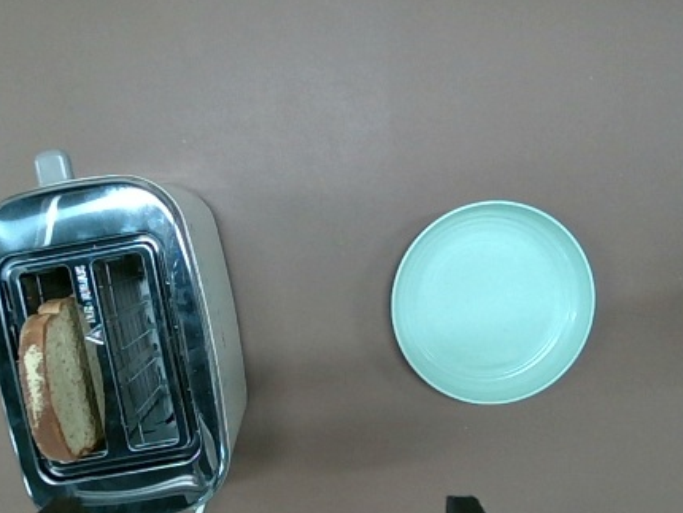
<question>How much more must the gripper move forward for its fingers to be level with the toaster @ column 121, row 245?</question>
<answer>26.3 centimeters.</answer>
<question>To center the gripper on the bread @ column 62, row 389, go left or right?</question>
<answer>Left.</answer>
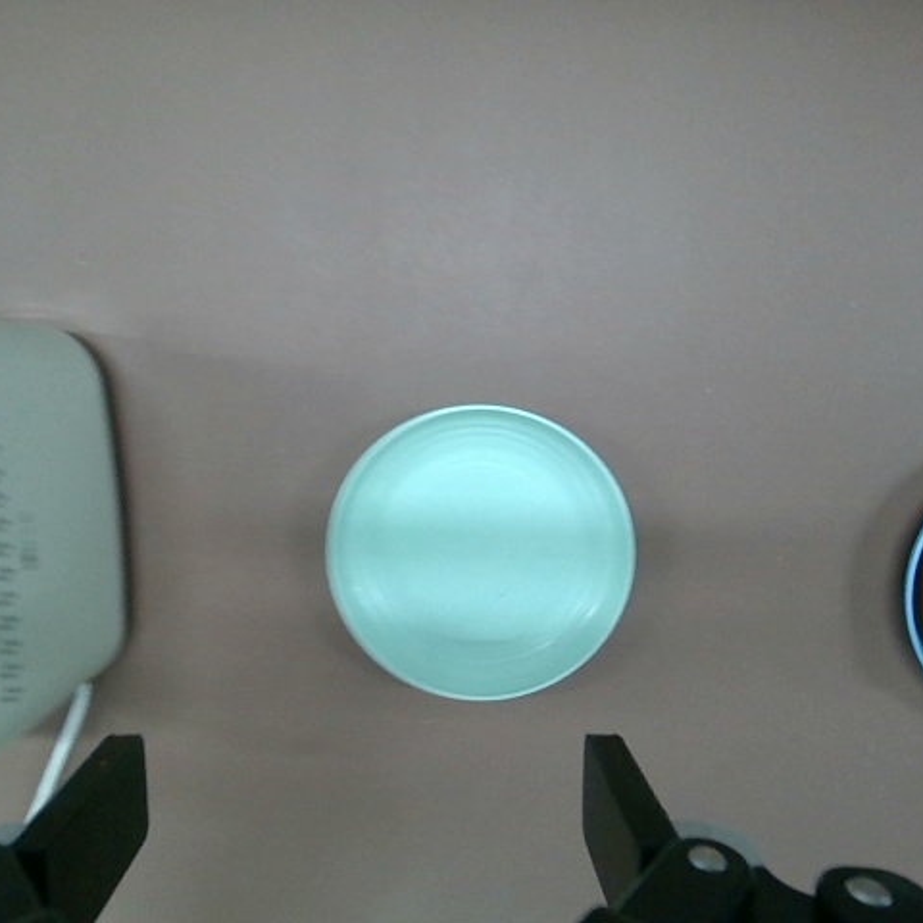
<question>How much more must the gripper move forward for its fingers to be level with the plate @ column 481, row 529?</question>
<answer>34.0 centimeters.</answer>
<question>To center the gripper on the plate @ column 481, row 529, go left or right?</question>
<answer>Right.</answer>
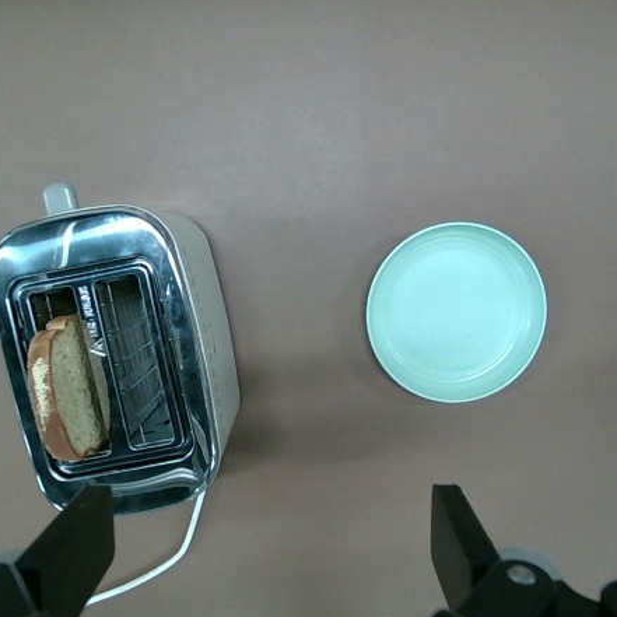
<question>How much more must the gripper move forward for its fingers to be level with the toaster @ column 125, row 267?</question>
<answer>25.8 centimeters.</answer>
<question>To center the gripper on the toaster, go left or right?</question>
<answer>Left.</answer>
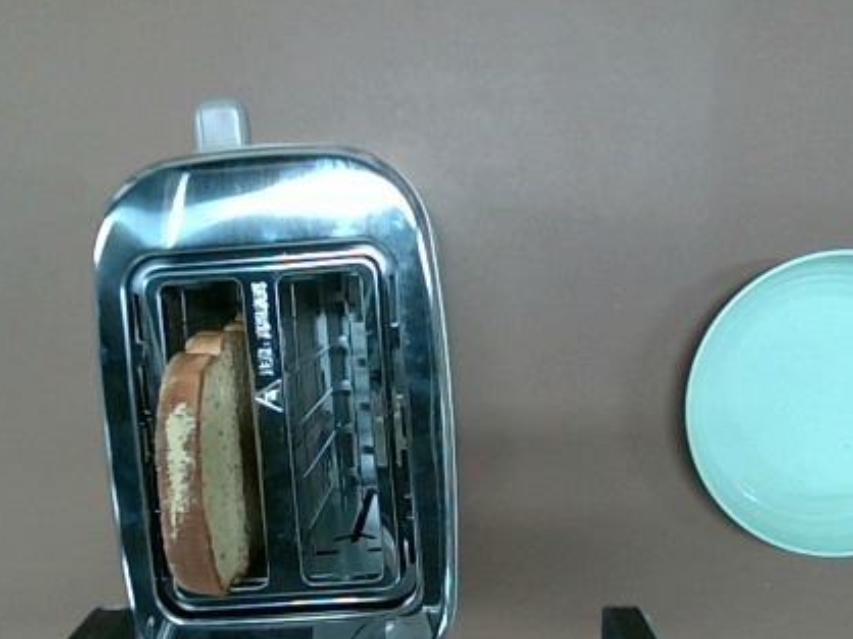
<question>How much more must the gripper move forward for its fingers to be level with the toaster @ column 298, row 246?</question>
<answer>18.1 centimeters.</answer>
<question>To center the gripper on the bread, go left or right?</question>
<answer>Left.</answer>
